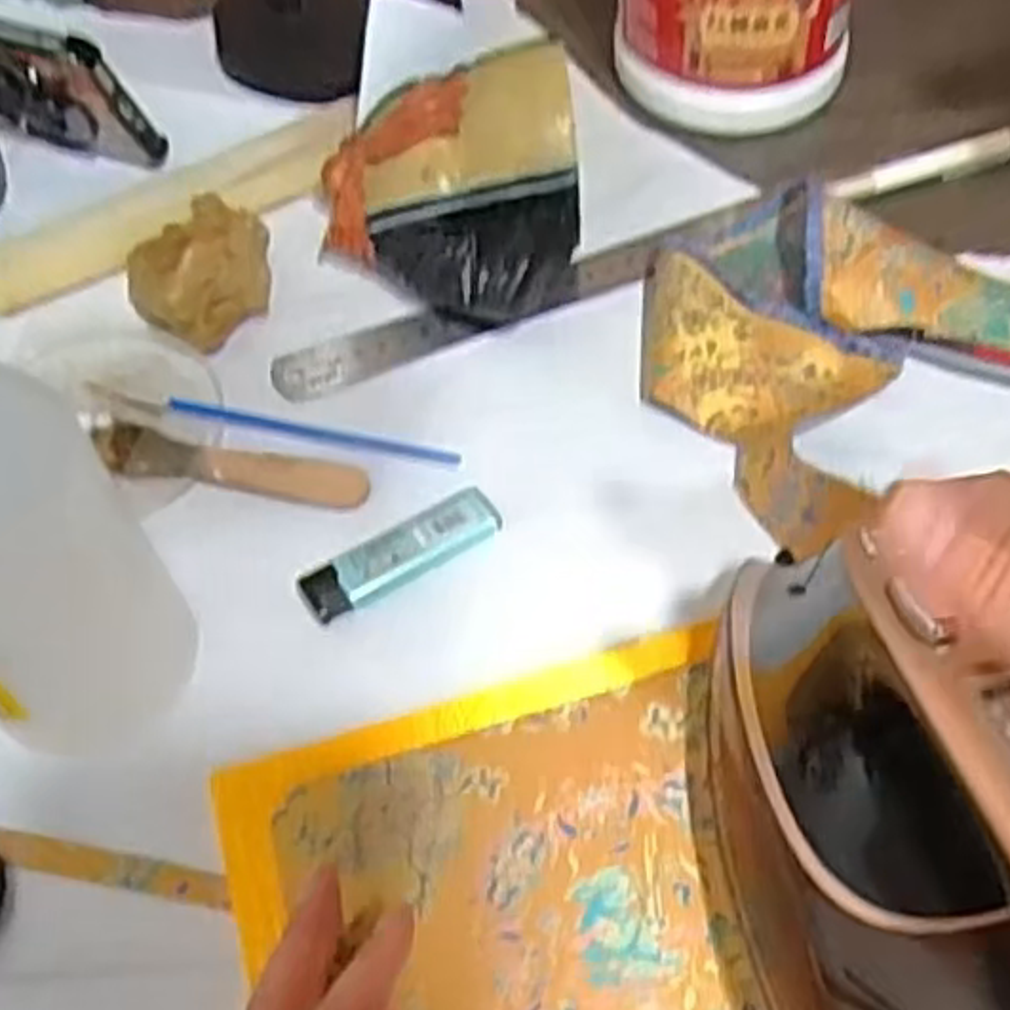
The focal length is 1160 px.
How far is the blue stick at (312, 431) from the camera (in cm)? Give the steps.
Opposite edges: (164, 405), (461, 462)
Actual size ≈ 12.3 cm
Apparent size = √((461 − 164)² + (462 − 405)²) = 302 px
Distance = focal length × actual size / apparent size = 1160 × 12.3 / 302 = 47.2 cm
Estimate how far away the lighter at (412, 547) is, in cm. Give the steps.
Opposite edges: (305, 604), (492, 504)
Actual size ≈ 8.1 cm
Apparent size = √((492 − 305)² + (604 − 504)²) = 212 px
Distance = focal length × actual size / apparent size = 1160 × 8.1 / 212 = 44.3 cm
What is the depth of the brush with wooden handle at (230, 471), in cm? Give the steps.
Opposite edges: (93, 442), (369, 496)
Actual size ≈ 11.0 cm
Apparent size = √((369 − 93)² + (496 − 442)²) = 281 px
Distance = focal length × actual size / apparent size = 1160 × 11.0 / 281 = 45.4 cm
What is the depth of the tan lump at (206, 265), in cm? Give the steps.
Opposite edges: (145, 321), (265, 224)
Actual size ≈ 6.5 cm
Apparent size = √((265 − 145)² + (321 − 224)²) = 154 px
Distance = focal length × actual size / apparent size = 1160 × 6.5 / 154 = 49.0 cm
